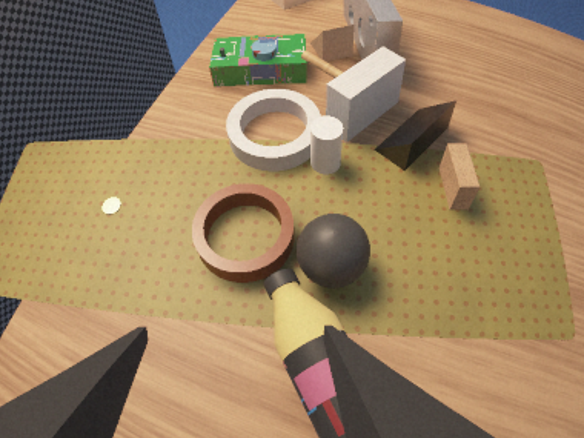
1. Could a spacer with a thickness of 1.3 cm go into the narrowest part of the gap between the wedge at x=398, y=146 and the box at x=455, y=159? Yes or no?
yes
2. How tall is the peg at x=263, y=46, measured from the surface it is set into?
1.2 cm
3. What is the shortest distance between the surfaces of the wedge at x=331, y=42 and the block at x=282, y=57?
1.4 cm
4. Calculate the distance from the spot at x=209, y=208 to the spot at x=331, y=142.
13.7 cm
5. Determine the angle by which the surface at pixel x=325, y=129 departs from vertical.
89 degrees
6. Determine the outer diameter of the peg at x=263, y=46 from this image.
3.1 cm
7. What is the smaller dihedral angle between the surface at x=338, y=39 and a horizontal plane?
90 degrees
